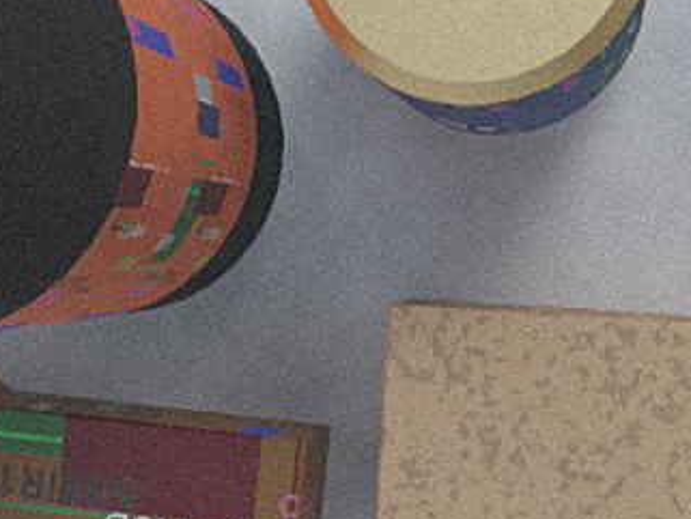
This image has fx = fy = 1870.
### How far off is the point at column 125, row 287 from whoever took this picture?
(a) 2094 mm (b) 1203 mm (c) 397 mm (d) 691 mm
c

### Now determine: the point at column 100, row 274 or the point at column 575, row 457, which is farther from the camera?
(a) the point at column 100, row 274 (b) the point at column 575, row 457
b

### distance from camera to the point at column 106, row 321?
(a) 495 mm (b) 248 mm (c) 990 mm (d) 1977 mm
a

